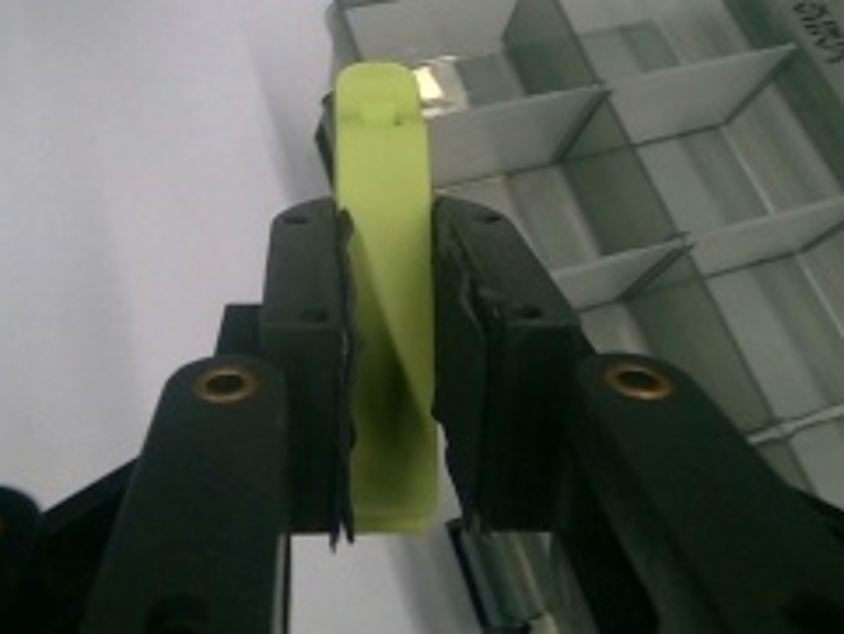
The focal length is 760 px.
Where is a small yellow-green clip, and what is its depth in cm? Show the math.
Pixel: (383, 169)
Endpoints: (380, 64), (392, 529)
Span in pixels = √((392 − 380)² + (529 − 64)²) = 465 px
Real span ≈ 5.5 cm
Distance from the camera = focal length × real span / span in pixels = 760 × 5.5 / 465 = 9.0 cm
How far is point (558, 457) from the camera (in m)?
0.074
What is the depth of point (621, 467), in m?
0.059
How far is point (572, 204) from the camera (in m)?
0.238
